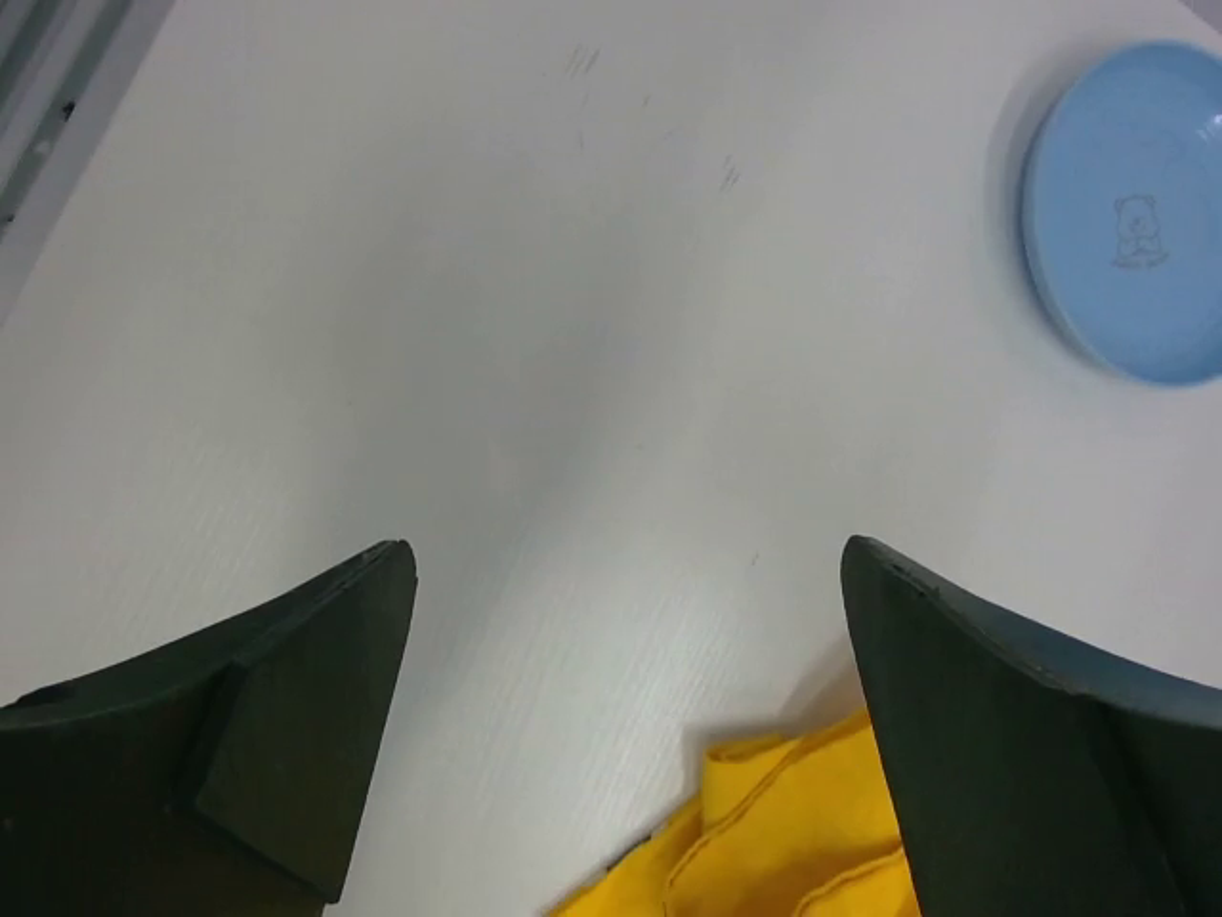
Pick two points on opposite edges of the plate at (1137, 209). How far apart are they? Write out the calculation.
Real size ≈ 18.6 cm
Edges: (1121, 50), (1121, 371)
Apparent size = 371 - 50 = 321 px
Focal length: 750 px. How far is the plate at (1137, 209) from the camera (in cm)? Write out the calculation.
Distance = focal length * real size / apparent size = 750 * 18.6 / 321 = 43.5 cm
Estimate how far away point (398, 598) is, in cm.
13.9
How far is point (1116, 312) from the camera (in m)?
0.438
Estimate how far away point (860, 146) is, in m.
0.394
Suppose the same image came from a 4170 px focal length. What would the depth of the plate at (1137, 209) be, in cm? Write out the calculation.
Distance = focal length * real size / apparent size = 4170 * 18.6 / 321 = 241.6 cm
